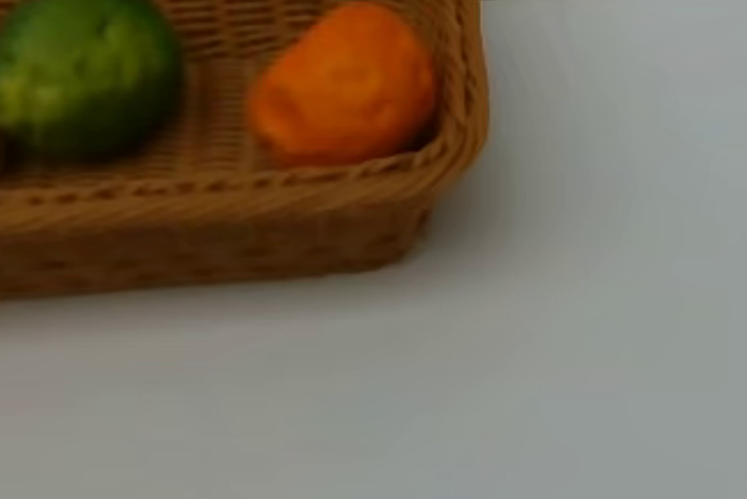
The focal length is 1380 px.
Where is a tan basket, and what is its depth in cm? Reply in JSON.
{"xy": [198, 208], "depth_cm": 48.5}
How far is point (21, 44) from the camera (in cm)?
55.1
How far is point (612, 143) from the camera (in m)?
0.615
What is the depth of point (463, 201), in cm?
59.0
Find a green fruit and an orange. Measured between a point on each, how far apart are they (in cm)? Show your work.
Green fruit: at (81, 79), depth ≈ 55.2 cm
Orange: at (345, 97), depth ≈ 51.4 cm
Difference across the image ≈ 11.1 cm
Depth difference = 55.2 - 51.4 = 3.8 cm
Distance = √(difference across the image² + depth difference²) = √(11.1² + 3.8²) = 11.7 cm
